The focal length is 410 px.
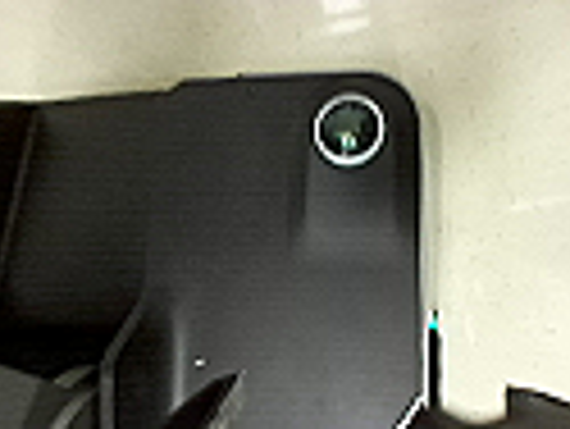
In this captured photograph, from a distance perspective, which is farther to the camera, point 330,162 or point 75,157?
point 75,157

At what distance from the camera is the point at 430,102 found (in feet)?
1.796

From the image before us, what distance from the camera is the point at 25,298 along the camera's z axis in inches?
16.14

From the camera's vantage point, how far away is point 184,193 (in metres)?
0.344

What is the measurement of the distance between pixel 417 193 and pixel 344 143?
0.064 meters

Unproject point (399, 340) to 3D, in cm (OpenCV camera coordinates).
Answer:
(7.9, 8.7, 28.0)

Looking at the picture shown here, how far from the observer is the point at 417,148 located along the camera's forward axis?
0.956 feet

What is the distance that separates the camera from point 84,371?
0.324m

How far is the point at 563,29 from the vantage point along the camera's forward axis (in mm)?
496

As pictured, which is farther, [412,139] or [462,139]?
[462,139]

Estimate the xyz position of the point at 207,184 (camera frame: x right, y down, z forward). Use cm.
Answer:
(-6.2, -2.4, 33.8)

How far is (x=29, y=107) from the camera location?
462 mm

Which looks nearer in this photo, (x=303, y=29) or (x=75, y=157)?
(x=75, y=157)

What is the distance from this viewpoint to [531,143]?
0.505 metres

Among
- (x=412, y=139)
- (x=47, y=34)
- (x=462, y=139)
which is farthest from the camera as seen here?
(x=47, y=34)

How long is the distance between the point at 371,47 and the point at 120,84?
0.428 meters

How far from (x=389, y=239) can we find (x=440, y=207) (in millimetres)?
289

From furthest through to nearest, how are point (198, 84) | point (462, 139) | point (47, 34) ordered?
point (47, 34)
point (462, 139)
point (198, 84)

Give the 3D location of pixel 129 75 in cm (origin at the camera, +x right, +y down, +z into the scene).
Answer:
(-26.1, -23.7, 72.0)

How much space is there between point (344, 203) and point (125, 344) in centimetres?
19.6

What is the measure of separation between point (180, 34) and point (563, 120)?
582 mm

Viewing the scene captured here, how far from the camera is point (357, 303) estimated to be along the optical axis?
0.290 metres

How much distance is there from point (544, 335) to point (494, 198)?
0.605 ft
